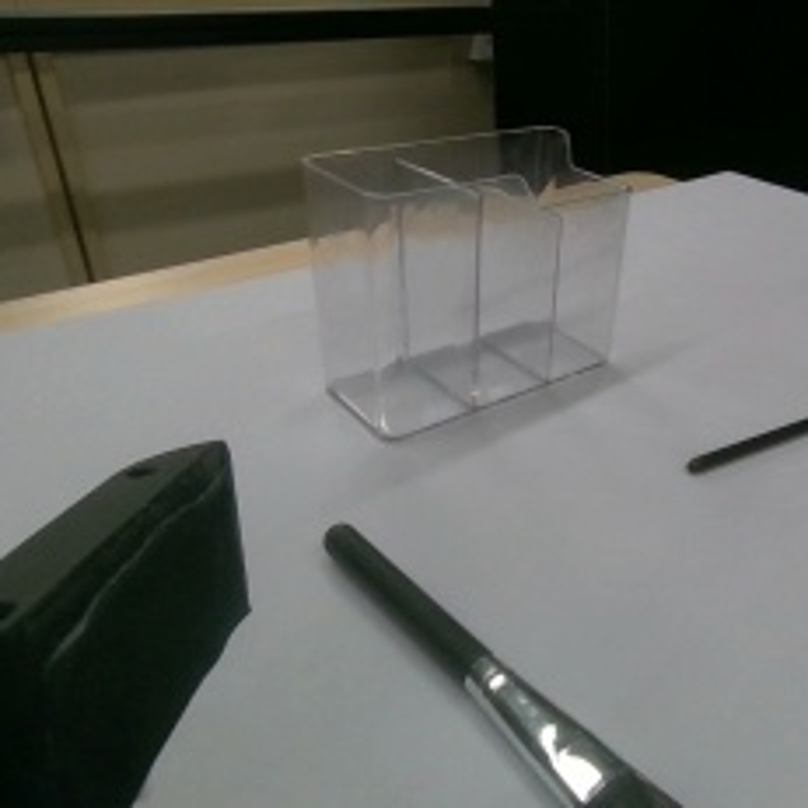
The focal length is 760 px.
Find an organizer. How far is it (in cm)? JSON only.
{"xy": [470, 232], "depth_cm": 28.0}
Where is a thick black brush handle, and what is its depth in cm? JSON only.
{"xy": [442, 638], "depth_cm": 21.1}
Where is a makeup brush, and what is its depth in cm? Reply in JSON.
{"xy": [613, 799], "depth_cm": 17.4}
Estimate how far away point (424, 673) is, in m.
0.212
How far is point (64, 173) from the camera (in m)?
1.292
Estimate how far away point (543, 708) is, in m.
0.195
